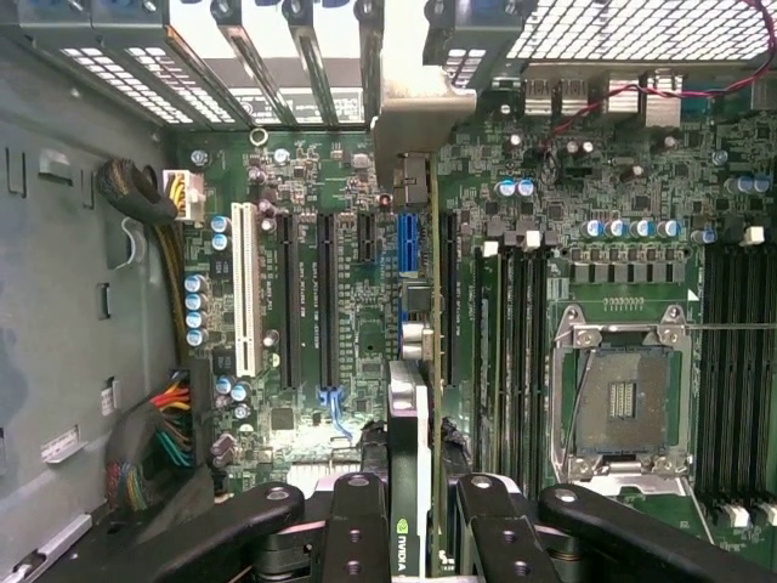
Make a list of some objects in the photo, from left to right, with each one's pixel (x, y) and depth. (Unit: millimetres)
- black cable bundle: [128, 190]; 181 mm
- white pci slot: [243, 215]; 233 mm
- black pcie slot: [287, 228]; 239 mm
- black pcie slot: [327, 267]; 247 mm
- blue cable: [334, 403]; 244 mm
- black ram slot: [366, 222]; 239 mm
- blue pcie slot: [408, 227]; 240 mm
- black pcie slot: [448, 220]; 238 mm
- black pcie slot: [477, 363]; 252 mm
- black ram slot: [520, 386]; 253 mm
- black pcie slot: [537, 311]; 251 mm
- green motherboard: [607, 293]; 253 mm
- black ram slot: [739, 288]; 253 mm

